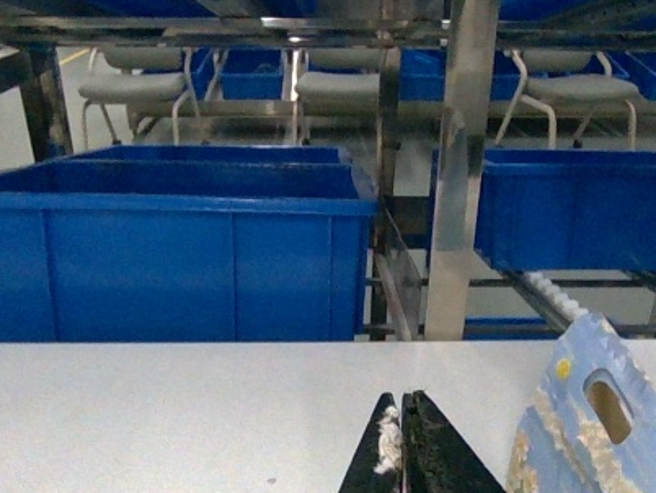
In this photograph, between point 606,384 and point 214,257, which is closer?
point 606,384

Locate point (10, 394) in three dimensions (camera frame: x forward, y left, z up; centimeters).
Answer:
(55.9, 27.0, -12.6)

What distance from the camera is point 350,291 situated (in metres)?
0.688

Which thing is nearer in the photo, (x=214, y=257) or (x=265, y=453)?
(x=265, y=453)

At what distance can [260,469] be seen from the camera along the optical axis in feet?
1.576

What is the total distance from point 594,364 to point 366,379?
260 millimetres

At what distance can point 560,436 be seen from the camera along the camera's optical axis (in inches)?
14.37

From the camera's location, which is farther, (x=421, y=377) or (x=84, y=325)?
(x=84, y=325)

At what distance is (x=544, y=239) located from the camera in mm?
1034

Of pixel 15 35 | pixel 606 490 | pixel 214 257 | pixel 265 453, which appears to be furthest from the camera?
pixel 15 35

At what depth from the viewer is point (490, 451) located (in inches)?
19.53

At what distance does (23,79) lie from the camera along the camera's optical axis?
3.925 ft

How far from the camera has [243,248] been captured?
670 mm

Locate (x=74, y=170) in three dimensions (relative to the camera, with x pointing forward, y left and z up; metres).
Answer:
(0.980, 0.373, 0.112)

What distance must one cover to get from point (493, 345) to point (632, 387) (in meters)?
0.301

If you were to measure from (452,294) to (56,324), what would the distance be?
16.10 inches

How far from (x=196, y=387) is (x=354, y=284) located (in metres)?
0.202

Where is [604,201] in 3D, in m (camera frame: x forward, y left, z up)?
(1.016, -0.433, 0.071)

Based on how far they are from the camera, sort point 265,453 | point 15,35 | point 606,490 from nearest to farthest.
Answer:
point 606,490, point 265,453, point 15,35

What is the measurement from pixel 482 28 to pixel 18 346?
1.635ft

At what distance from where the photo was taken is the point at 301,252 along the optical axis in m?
0.672

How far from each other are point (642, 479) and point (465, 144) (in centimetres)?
33.1

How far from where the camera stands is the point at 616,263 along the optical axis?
3.436 ft
